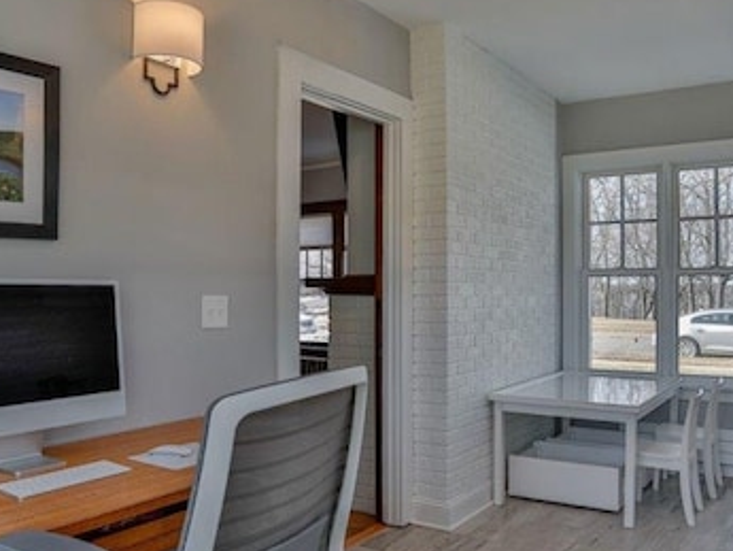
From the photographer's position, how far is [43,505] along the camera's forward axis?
1.60 m

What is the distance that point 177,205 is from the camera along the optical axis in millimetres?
2583

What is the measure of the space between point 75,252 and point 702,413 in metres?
3.77

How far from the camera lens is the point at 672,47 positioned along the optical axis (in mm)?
4022

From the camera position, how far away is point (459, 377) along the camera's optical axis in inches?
150

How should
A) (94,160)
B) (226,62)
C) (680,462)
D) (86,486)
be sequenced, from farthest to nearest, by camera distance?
(680,462) → (226,62) → (94,160) → (86,486)

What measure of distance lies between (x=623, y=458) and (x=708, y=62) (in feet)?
8.01

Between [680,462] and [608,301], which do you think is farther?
[608,301]

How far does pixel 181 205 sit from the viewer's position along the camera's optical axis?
8.52 ft

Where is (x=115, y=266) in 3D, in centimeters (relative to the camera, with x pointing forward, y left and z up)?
(238, 81, 3)

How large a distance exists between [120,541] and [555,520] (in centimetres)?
276

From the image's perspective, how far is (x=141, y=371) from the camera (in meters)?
2.44

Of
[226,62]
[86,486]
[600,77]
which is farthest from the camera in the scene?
[600,77]

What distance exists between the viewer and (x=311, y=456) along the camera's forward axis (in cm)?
145

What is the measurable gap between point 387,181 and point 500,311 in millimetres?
1102

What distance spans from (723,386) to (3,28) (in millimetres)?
4475

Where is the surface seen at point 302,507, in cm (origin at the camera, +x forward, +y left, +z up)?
(146, 13, -47)

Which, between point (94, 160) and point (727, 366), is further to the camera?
point (727, 366)

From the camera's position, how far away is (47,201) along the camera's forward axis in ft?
7.16

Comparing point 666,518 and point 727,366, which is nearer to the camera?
point 666,518

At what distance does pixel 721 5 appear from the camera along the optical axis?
341cm

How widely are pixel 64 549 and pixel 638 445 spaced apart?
10.9ft

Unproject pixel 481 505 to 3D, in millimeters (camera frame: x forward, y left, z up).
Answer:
(3963, -649, -1289)
